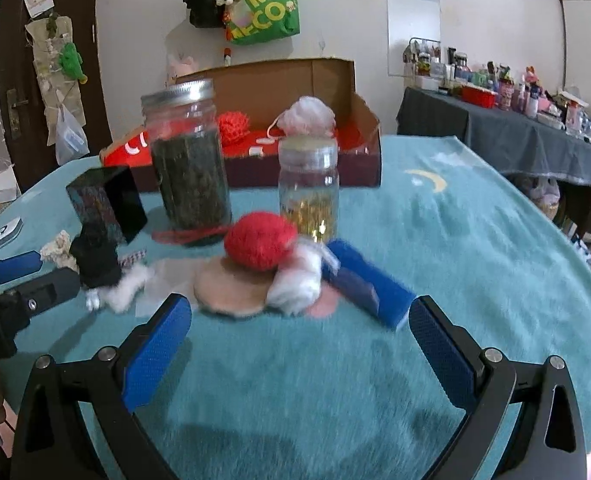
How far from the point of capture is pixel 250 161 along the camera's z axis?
0.849 feet

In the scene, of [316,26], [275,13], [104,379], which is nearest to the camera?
[104,379]

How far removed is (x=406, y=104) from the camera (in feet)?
3.634

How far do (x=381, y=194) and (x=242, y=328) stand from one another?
195 mm

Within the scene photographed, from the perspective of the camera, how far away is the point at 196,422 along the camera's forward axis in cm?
9.8

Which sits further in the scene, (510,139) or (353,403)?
(510,139)

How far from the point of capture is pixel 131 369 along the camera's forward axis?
61 millimetres

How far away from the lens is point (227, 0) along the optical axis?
745mm

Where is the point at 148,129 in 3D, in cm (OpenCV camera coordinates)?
(-10.4, -7.6, 15.5)

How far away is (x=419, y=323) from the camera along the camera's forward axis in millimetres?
97

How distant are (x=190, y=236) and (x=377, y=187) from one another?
0.196 meters

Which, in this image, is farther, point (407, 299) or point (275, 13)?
point (275, 13)

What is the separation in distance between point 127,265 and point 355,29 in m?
1.360

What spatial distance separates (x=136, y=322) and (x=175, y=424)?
0.247 feet

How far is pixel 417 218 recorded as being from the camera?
224 millimetres

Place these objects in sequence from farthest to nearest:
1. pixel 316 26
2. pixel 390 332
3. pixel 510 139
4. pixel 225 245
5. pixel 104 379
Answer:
pixel 316 26 → pixel 510 139 → pixel 225 245 → pixel 390 332 → pixel 104 379

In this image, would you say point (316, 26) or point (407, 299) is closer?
point (407, 299)

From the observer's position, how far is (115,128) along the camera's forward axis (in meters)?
1.368

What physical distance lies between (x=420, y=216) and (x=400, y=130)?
3.979ft

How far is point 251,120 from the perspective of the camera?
18.80 inches

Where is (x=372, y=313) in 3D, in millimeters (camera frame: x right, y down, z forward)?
(45, 44, 149)

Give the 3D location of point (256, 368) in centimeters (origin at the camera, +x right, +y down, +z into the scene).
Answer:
(-2.0, 6.6, 12.5)

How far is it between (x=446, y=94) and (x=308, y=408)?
1.274m
